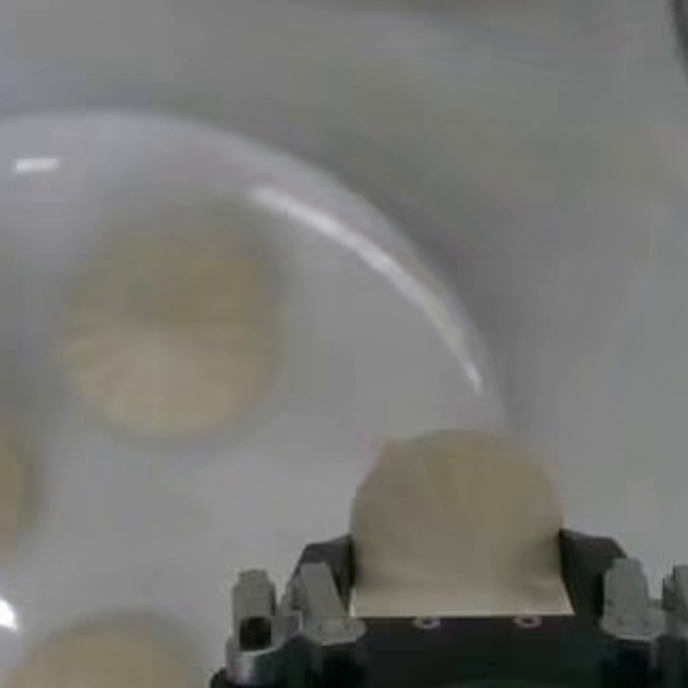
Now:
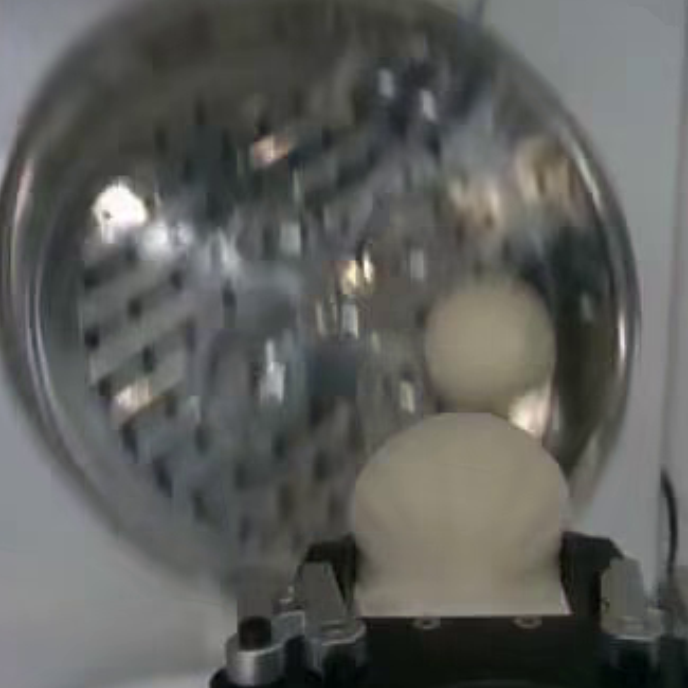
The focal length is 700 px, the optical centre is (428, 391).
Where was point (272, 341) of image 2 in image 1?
out of view
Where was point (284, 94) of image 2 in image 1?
out of view
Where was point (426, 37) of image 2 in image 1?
out of view
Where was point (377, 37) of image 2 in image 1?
out of view
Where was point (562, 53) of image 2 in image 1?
out of view
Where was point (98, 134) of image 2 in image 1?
out of view
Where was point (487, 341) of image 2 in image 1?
out of view
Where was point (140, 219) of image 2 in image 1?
out of view
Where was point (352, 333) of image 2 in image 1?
out of view
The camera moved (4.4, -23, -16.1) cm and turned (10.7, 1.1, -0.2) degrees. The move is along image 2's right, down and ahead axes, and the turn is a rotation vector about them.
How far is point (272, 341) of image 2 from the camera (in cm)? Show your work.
Same point in image 1: out of view, so can't triangulate
Depth ≈ 36.5 cm
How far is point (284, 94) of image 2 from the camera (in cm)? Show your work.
Same point in image 1: out of view, so can't triangulate
Depth ≈ 39.0 cm
